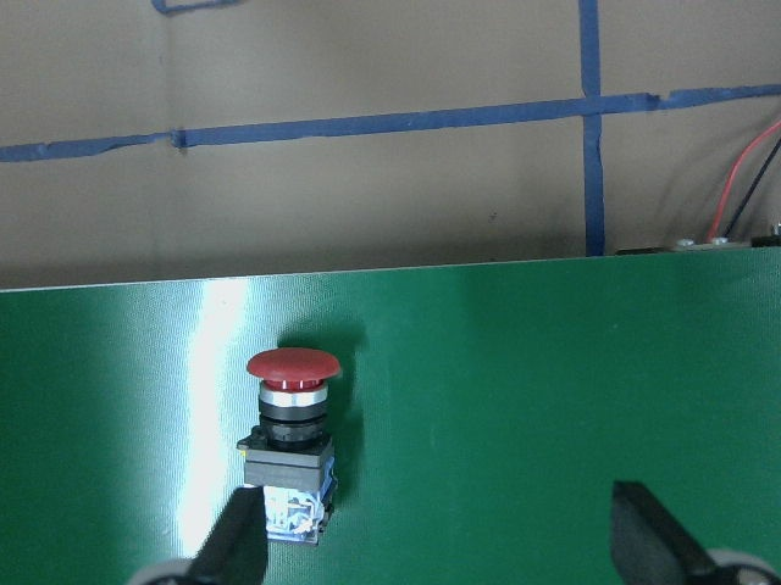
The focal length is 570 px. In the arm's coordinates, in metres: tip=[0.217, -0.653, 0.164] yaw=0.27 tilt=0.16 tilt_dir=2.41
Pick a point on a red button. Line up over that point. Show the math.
Red button: pixel (288, 368)
Spot straight below the gripper: (438, 422)
Offset right in the picture ≈ -0.064 m
Offset up in the picture ≈ 0.028 m
Picture right, in the arm's axes = (cos(yaw), sin(yaw)) = (cos(0.27), sin(0.27)) = (0.964, 0.267)
Picture up, in the arm's axes = (-sin(yaw), cos(yaw)) = (-0.267, 0.964)
Move = offset right × picture right + offset up × picture up = -0.064 × (0.964, 0.267) + 0.028 × (-0.267, 0.964) = (-0.069, 0.010) m
Target = tip + move = (0.217, -0.653) + (-0.069, 0.010) = (0.148, -0.643) m
Length of the move = √((-0.069)² + 0.010²) = 0.070 m
Lined up before moving (within 0.02 m)? 0.070 ≥ 0.02, so no
